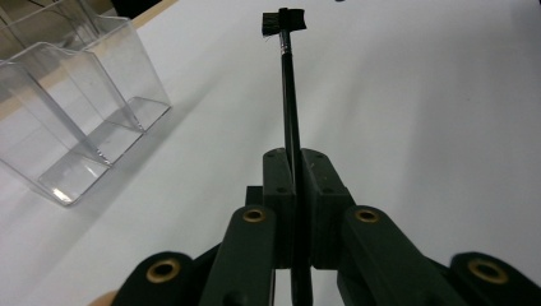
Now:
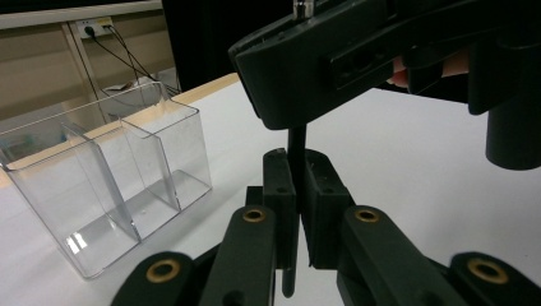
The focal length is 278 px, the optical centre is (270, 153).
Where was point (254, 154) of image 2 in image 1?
[209, 67]
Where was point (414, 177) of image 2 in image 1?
[369, 56]
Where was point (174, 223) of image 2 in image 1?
[140, 144]
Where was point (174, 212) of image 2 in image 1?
[137, 134]
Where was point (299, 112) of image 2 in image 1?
moved
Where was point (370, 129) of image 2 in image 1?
[325, 19]
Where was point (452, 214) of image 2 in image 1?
[406, 81]
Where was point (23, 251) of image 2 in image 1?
out of view
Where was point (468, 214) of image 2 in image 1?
[421, 78]
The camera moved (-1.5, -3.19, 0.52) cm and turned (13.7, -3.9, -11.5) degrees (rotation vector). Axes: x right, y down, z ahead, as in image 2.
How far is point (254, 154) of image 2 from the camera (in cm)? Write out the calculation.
Match in image 1: (209, 67)
Lens distortion: small
Corrected for the turn = (209, 67) rotated by (-13.7, 3.9, 11.5) degrees = (242, 128)
Disparity in y = 128 − 154 = -26 px
Pixels from centre = 128 − 153 = -25 px
Depth = (focal length × move down − pixels from centre × move ahead) / disparity = (278 × (-3.19) − (-25) × 0.52) / (-26) = (-886.82 − (-13)) / (-26) = -873.82 / (-26) = 33.6 cm
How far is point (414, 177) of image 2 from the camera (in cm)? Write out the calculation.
Match in image 1: (369, 56)
Lens distortion: small
Corrected for the turn = (369, 56) rotated by (-13.7, 3.9, 11.5) degrees = (397, 147)
Disparity in y = 147 − 177 = -30 px
Pixels from centre = 147 − 153 = -6 px
Depth = (focal length × move down − pixels from centre × move ahead) / disparity = (278 × (-3.19) − (-6) × 0.52) / (-30) = (-886.82 − (-3.12)) / (-30) = -883.7 / (-30) = 29.5 cm
